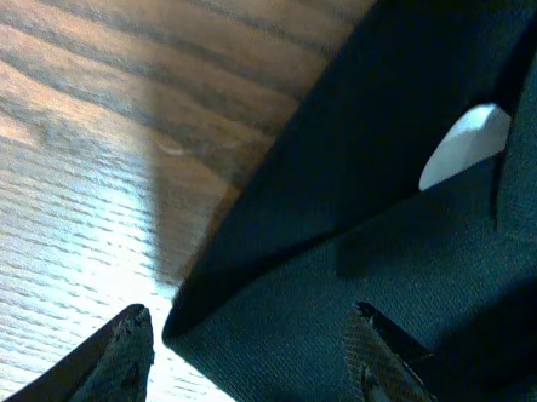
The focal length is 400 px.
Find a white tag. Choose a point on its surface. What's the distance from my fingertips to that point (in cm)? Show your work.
Where the fingertips would meet: at (245, 324), depth: about 9.5 cm
White tag: at (473, 142), depth: about 10.6 cm
Forward = object depth - fingertip depth = 10.6 - 9.5 = 1.1 cm
Right of the fingertips: about 6.1 cm
Down from the fingertips: about -4.5 cm
Total distance = sqrt(forward^2 + right^2 + down^2) = sqrt(1.1^2 + 6.1^2 + (-4.5)^2) = 7.7 cm
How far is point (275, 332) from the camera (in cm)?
11.3
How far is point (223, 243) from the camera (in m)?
0.112
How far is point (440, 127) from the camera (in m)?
0.105
